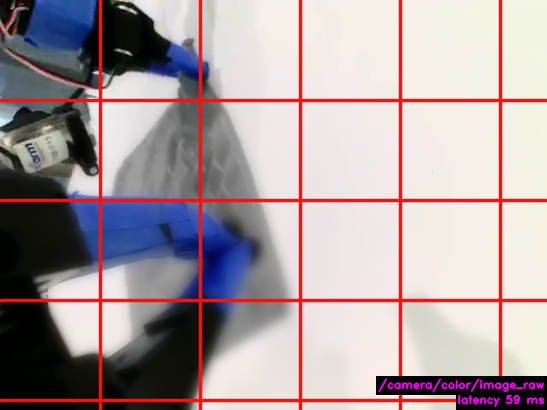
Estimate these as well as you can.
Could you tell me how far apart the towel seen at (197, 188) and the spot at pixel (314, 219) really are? Looks like 0.161 metres.
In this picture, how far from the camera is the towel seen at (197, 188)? Looks like 0.384 metres.
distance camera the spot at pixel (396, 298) Depth: 0.214 metres.
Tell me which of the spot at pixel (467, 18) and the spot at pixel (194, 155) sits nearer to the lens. The spot at pixel (467, 18) sits closer.
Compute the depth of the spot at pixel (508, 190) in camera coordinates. About 0.173 metres.
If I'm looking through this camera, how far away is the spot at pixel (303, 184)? About 0.273 metres from the camera.
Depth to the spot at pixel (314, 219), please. The spot at pixel (314, 219) sits about 0.264 metres away.
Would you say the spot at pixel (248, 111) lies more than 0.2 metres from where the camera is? yep
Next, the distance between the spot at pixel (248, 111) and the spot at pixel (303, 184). approx 0.098 metres
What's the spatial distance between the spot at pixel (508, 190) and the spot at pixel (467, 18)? About 0.088 metres, straight-line.
